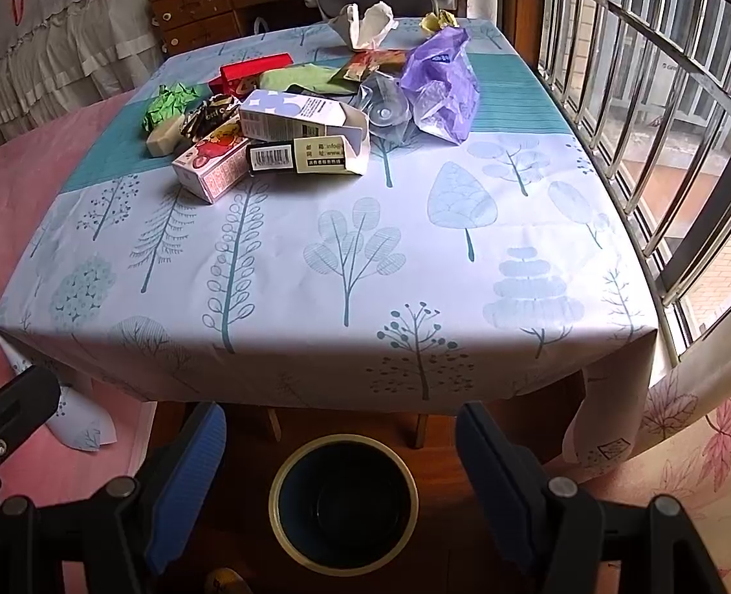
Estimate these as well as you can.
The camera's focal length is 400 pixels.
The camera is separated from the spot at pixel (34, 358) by 36.7 cm.
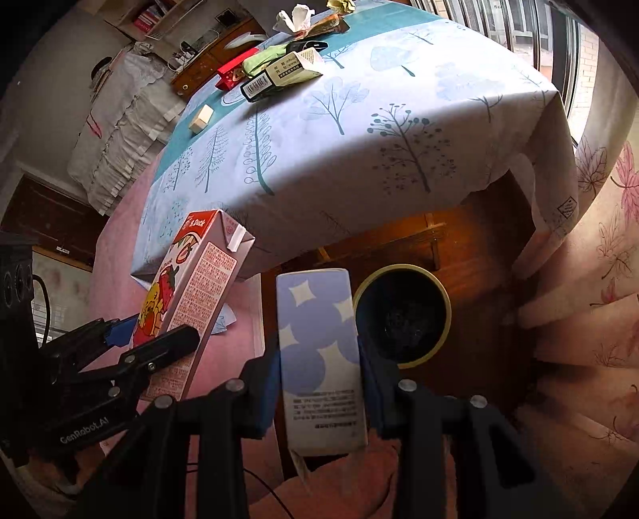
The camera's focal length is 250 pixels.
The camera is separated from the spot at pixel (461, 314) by 66.6 cm.
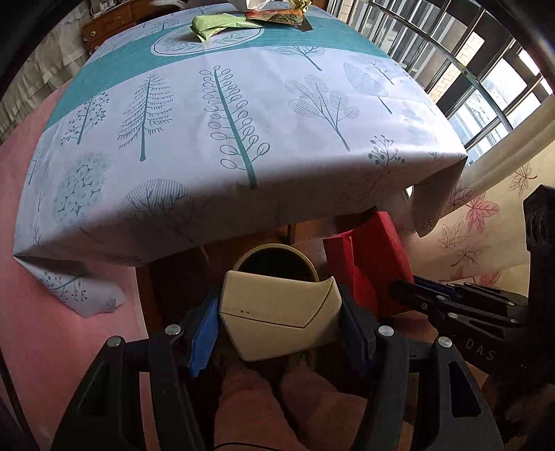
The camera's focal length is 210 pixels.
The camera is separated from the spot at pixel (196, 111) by 17.1 cm.
